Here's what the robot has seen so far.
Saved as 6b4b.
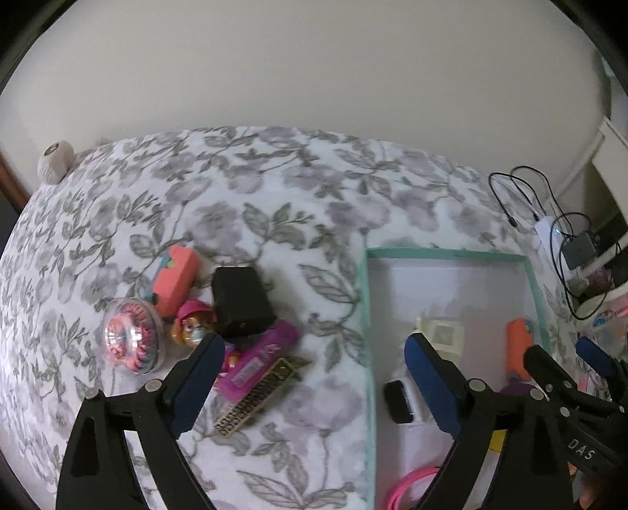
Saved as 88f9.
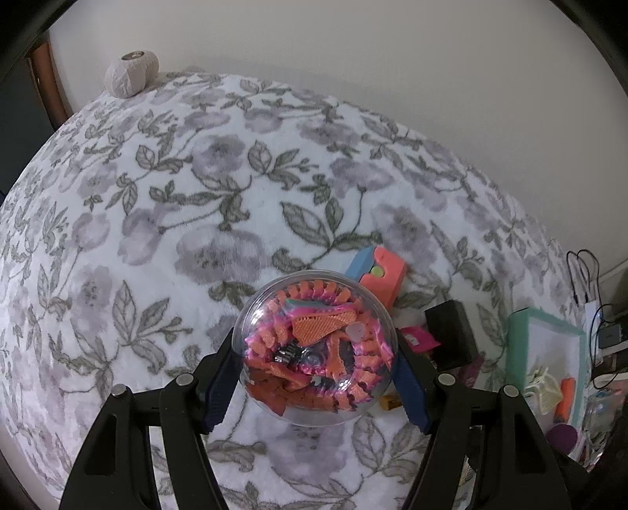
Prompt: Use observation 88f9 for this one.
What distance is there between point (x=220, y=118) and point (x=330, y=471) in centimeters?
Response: 38.7 cm.

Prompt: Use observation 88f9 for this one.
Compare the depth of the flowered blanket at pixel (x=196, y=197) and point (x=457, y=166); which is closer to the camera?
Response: The flowered blanket at pixel (x=196, y=197).

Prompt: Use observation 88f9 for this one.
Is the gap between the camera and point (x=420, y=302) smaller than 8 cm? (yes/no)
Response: No.

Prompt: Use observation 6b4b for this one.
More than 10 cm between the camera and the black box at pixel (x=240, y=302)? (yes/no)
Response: Yes.

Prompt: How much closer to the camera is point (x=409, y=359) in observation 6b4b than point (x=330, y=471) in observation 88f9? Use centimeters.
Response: 3.0 cm.

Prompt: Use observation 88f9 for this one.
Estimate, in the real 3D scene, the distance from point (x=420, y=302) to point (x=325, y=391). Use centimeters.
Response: 13.8 cm.

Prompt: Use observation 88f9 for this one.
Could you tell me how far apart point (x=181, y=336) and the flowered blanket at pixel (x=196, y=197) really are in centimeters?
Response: 12.6 cm.

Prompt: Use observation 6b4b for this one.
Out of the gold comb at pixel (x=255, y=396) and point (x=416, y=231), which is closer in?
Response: The gold comb at pixel (x=255, y=396).

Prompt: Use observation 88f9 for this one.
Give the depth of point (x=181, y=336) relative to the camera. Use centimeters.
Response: 15.4 cm.

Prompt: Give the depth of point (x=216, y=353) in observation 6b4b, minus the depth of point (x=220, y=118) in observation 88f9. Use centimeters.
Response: -15.3 cm.

